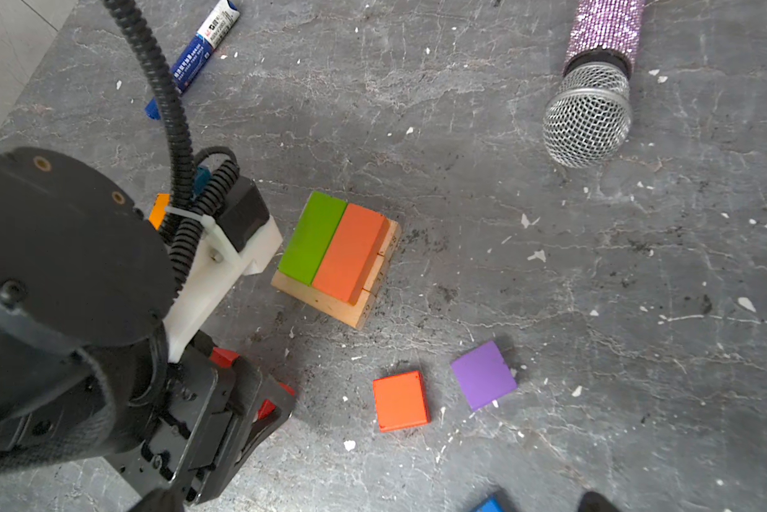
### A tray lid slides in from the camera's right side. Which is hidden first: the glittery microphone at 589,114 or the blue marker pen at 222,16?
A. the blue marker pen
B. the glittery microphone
B

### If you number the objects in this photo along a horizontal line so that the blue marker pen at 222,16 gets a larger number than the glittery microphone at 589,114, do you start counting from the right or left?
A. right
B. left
A

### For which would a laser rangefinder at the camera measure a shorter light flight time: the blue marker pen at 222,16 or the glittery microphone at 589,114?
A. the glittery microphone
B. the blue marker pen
A

